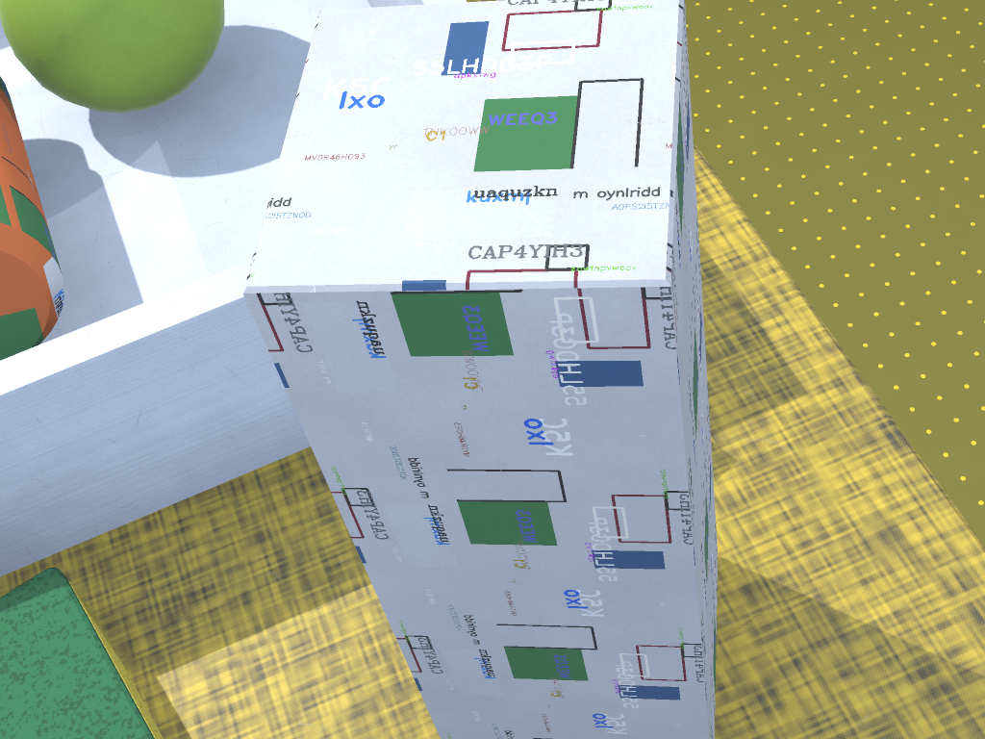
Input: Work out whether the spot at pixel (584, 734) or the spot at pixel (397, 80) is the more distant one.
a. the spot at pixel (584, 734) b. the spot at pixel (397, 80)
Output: a. the spot at pixel (584, 734)
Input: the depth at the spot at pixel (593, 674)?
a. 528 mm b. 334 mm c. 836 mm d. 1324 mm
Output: b. 334 mm
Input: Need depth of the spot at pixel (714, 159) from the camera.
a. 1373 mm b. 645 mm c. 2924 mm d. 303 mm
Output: a. 1373 mm
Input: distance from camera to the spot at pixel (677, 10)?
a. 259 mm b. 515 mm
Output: a. 259 mm
